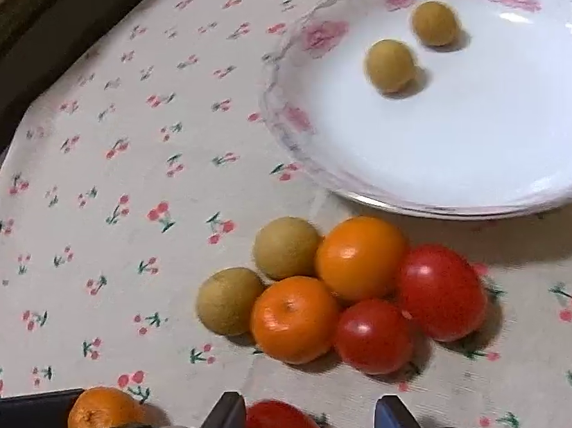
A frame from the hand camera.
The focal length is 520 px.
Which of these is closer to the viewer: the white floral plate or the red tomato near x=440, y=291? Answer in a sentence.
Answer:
The red tomato is closer.
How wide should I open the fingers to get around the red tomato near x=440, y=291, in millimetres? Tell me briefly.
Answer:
About 37 mm, judging by the image.
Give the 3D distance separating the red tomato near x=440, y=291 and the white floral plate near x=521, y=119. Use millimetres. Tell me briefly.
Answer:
Estimated: 112 mm.
